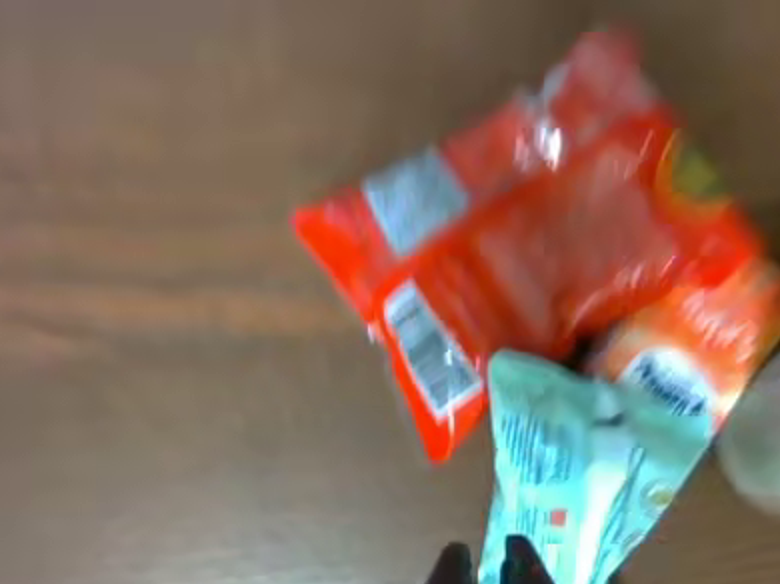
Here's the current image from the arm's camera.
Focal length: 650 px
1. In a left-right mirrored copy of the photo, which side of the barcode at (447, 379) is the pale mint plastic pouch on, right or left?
left
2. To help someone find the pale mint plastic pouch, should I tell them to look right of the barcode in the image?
yes
